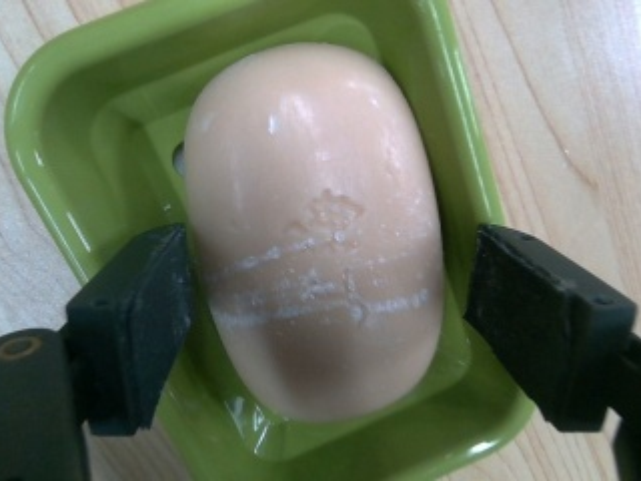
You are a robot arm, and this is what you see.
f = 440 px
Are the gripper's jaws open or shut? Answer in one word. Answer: Open
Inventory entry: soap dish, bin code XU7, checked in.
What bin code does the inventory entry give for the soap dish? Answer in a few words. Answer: Bin code XU7
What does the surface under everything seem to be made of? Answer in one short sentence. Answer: It seems to be made of light wood or a wood-look laminate.
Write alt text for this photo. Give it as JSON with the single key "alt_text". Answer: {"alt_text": "A peach-coloured, rounded bar that looks like soap sits in a green dish on a pale wood-grain surface, with black gripper jaws on either side."}
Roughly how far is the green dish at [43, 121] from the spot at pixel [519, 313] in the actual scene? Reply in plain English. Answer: Straight-line distance, the green dish at [43, 121] to the spot at pixel [519, 313]: 0.097 m.
